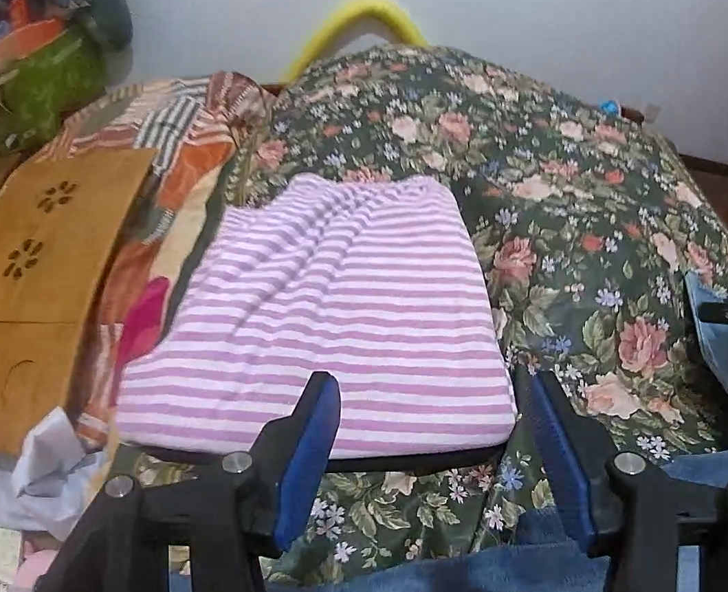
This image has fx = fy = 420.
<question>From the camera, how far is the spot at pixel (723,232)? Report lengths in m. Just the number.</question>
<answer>0.419</answer>
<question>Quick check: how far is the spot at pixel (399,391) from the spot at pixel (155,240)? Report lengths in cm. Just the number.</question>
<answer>49.1</answer>
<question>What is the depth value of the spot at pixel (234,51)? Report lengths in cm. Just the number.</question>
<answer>128.2</answer>
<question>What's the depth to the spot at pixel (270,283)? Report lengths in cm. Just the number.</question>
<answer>33.2</answer>
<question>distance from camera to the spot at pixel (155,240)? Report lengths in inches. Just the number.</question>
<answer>23.4</answer>
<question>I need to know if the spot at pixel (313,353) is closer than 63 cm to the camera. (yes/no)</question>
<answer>Yes</answer>
